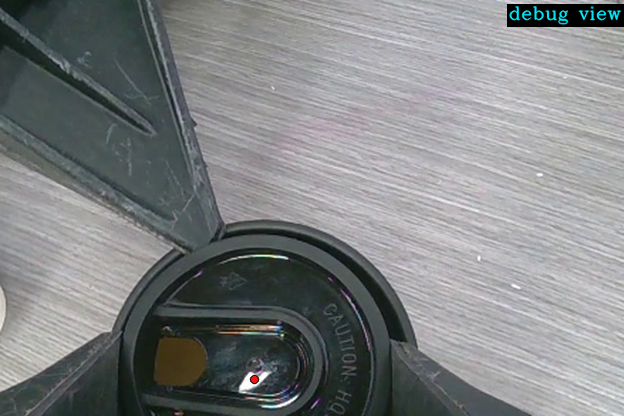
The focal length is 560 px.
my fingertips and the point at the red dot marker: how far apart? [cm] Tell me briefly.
0.9cm, roughly.
